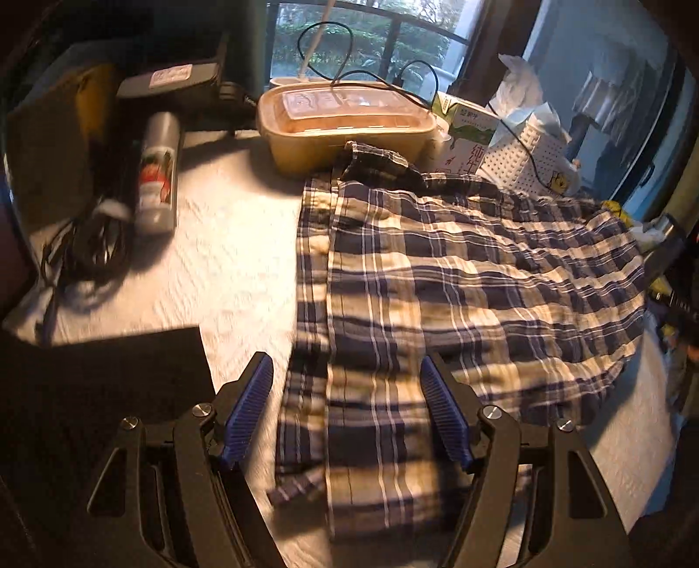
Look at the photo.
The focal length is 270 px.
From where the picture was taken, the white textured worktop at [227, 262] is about 16.6 cm away.
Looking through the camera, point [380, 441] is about 10.4 cm away.
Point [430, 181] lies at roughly 21.8 cm from the camera.
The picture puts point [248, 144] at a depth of 27.2 cm.
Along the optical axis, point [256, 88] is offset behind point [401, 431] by 12.7 cm.
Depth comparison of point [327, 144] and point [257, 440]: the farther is point [327, 144].
